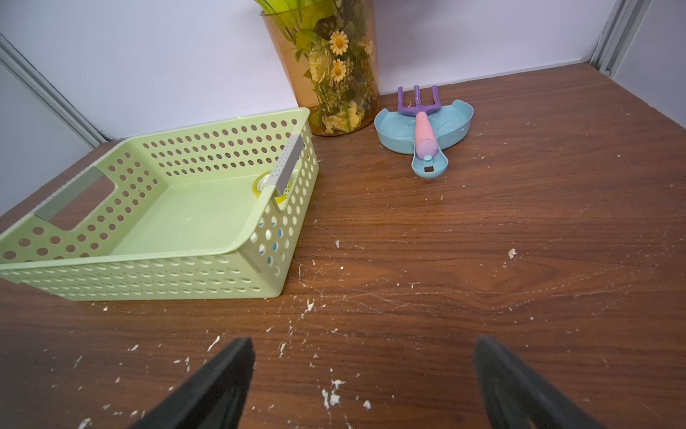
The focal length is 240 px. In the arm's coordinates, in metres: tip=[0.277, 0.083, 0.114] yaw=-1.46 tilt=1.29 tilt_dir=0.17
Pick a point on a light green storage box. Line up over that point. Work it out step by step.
Light green storage box: pixel (184, 236)
Where the gripper would land: (393, 413)
Gap right in the picture ≈ -0.261 m
Gap up in the picture ≈ 0.186 m
Picture right, in the arm's axes = (cos(yaw), sin(yaw)) = (cos(-1.46), sin(-1.46)) = (0.111, -0.994)
Picture up, in the arm's axes = (-sin(yaw), cos(yaw)) = (0.994, 0.111)
Move = gap right * picture right + gap up * picture up = -0.261 * (0.111, -0.994) + 0.186 * (0.994, 0.111) = (0.156, 0.280) m
New position = tip + move = (0.277, 0.083) + (0.156, 0.280) = (0.433, 0.363) m
Length of the move = sqrt(0.156^2 + 0.280^2) = 0.321 m
Lined up to begin with (within 0.02 m)? 0.321 >= 0.02, so no
